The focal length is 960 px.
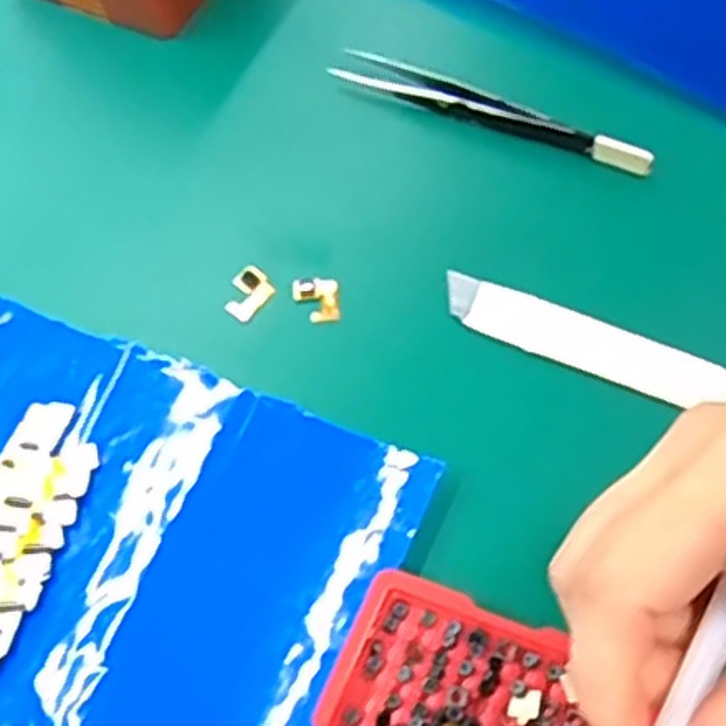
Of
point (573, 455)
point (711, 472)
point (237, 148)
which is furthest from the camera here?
point (237, 148)

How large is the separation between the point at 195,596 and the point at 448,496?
84 millimetres

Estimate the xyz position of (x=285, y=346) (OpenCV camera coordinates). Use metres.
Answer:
(-0.025, -0.005, 0.332)

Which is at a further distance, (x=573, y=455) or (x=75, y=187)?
(x=75, y=187)

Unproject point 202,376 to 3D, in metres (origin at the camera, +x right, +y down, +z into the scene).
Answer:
(-0.053, 0.005, 0.331)

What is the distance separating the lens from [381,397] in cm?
31.8

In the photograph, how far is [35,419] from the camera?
1.077 ft

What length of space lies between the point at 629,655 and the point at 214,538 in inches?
6.32

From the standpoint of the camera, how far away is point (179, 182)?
0.386 m

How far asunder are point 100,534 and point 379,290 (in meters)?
0.123

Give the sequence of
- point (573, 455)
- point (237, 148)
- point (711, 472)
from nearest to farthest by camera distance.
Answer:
point (711, 472)
point (573, 455)
point (237, 148)

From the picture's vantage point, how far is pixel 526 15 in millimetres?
385

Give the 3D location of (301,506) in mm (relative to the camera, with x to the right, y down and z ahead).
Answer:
(-19, 47, 308)

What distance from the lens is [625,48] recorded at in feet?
1.213

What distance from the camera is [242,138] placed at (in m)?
0.392

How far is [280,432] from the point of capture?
320 mm

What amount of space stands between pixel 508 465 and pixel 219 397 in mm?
99

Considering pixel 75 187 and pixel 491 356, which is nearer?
pixel 491 356

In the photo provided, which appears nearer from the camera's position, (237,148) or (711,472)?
(711,472)

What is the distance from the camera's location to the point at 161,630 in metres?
0.297

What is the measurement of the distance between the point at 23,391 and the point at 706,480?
23.6 cm

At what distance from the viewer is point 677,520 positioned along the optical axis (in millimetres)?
182

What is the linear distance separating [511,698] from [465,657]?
1.8 centimetres
